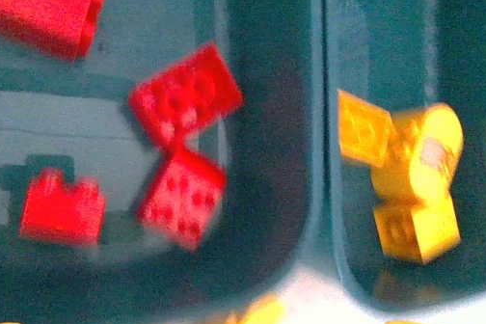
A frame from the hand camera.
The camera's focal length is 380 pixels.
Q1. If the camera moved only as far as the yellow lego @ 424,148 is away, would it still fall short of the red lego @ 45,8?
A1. no

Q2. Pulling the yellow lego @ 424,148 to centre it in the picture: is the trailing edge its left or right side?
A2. right

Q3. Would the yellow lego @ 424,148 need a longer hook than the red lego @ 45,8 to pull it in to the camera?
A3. yes

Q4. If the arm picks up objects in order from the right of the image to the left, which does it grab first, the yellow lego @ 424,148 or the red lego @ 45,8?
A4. the yellow lego

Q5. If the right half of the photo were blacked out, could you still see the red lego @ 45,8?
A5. yes

